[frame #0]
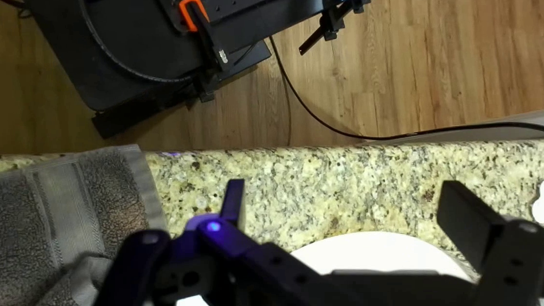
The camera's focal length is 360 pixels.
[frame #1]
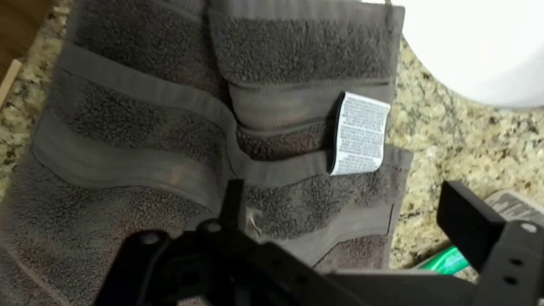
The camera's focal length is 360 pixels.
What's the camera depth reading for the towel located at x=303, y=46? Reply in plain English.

The depth is 25 cm.

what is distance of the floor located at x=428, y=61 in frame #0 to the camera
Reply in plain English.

The camera is 176 cm from the floor located at x=428, y=61 in frame #0.

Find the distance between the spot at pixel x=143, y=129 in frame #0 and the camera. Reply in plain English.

I'd say 126 cm.

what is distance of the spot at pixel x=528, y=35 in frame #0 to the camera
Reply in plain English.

205 cm from the camera.

